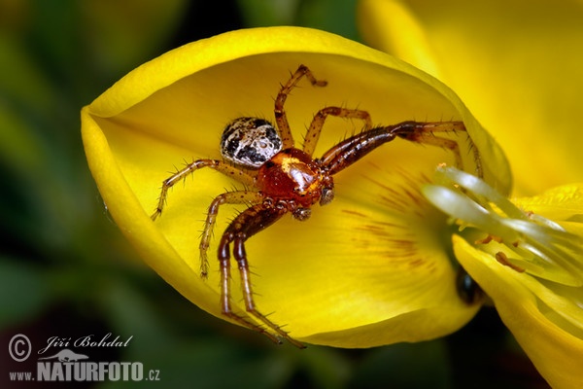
Distance, the spider @ (286, 182) to the yellow petal @ (341, 237)?
Estimated: 0.008 meters.
how far point (36, 242) from point (363, 74)
~0.029 meters
Does the yellow petal @ (341, 237) sit beyond the 0.03 meters mark from the camera?
Yes
How far into the scene is the spider, counting from the camera?
The spider sits about 0.061 meters away.
Is point (363, 74) further away from the camera than point (36, 242)?
No
What depth does the camera see point (267, 246) at?
0.054 meters, roughly.
